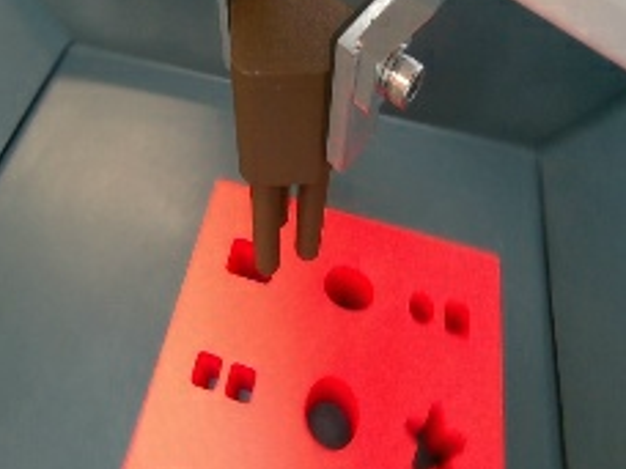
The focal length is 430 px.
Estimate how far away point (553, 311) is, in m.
0.356
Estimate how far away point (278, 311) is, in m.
0.313
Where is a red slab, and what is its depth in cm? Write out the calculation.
Pixel: (399, 330)
Opposite edges: (160, 357), (501, 357)
Size in pixels = 501 - 160 = 341 px
Physical size: about 23.6 cm
Distance = focal length * physical size / size in pixels = 430 * 23.6 / 341 = 29.8 cm
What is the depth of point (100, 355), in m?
0.353
